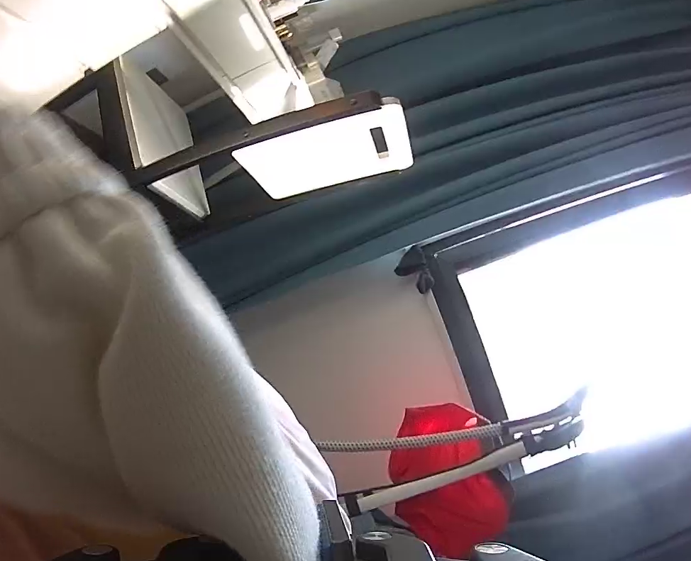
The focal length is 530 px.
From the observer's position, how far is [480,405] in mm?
1616

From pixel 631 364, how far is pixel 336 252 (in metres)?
1.072

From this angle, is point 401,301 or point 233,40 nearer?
point 233,40

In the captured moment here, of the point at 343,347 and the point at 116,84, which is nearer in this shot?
the point at 116,84

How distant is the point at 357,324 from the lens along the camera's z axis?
5.583 ft

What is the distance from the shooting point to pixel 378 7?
1639mm

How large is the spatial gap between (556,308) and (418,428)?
713 mm

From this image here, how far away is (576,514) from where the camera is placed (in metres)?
1.431

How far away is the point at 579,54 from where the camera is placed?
169.6 cm

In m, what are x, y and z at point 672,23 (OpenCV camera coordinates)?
(1.300, -1.091, 1.632)

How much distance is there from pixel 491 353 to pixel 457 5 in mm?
1264

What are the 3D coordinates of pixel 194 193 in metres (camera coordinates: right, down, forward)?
(-0.380, -0.234, 1.320)

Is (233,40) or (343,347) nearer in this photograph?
(233,40)

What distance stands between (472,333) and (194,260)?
0.929 metres

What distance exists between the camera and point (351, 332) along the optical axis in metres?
1.699

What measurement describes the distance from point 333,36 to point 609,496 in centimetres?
164.7

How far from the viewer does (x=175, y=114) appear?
1.383 metres

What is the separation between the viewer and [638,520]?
1.395 m

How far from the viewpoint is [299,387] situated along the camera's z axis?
66.29 inches

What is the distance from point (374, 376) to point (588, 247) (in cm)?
88.6

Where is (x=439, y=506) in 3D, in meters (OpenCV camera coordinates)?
(0.247, 0.557, 1.234)
